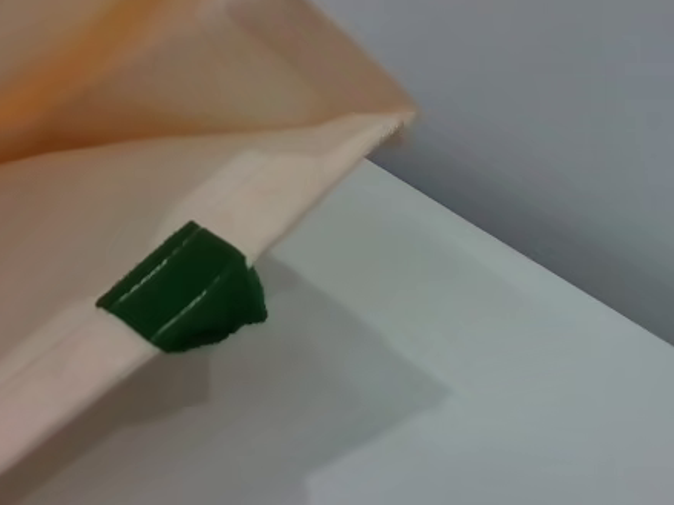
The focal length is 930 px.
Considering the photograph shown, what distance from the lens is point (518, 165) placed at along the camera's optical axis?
44.7cm

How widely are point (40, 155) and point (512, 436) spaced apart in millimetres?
190

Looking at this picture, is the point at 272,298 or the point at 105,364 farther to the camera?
the point at 272,298

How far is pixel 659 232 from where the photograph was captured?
397mm

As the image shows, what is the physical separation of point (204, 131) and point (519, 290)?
146 mm

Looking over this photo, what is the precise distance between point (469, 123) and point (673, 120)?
0.357ft

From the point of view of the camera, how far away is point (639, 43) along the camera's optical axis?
0.381m

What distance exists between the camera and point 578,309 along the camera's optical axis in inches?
14.57

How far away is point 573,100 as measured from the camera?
412mm

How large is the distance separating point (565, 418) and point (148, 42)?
18.7cm

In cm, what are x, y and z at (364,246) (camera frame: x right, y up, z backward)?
(1.2, 0.3, -39.9)

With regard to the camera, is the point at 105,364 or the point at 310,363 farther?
the point at 310,363

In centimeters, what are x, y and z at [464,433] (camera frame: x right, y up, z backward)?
(4.3, -6.1, -31.2)

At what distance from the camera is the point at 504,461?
303 millimetres

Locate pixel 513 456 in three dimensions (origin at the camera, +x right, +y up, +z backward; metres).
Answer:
(0.057, -0.067, -0.304)

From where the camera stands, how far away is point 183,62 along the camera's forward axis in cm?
29.9

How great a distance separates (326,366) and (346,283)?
51 millimetres

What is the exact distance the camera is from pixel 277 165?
294mm

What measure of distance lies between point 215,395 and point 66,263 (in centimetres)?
7.2

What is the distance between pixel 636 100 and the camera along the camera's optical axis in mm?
388

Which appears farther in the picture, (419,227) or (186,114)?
(419,227)
